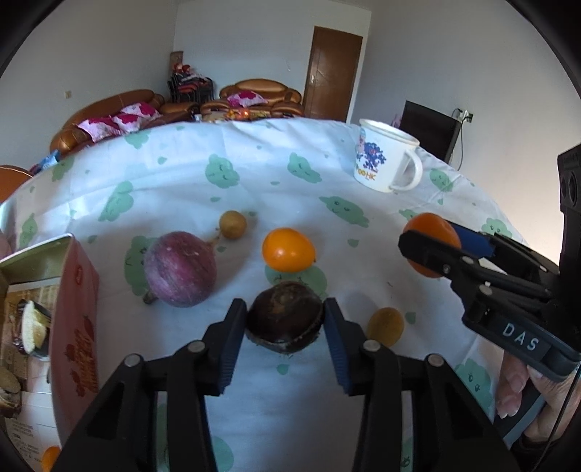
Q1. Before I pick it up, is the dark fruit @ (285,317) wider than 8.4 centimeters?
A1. No.

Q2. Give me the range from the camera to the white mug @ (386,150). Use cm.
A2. About 26.3 centimeters.

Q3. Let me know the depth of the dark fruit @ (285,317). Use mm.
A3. About 108 millimeters.

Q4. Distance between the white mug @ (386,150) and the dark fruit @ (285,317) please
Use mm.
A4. About 271 millimeters.

